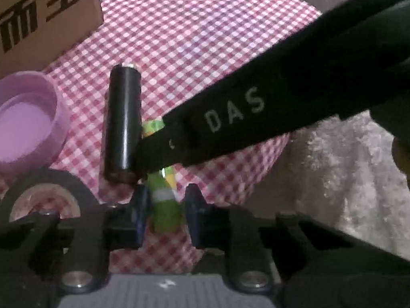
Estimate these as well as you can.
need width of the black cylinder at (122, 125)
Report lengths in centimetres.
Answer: 2.2 centimeters
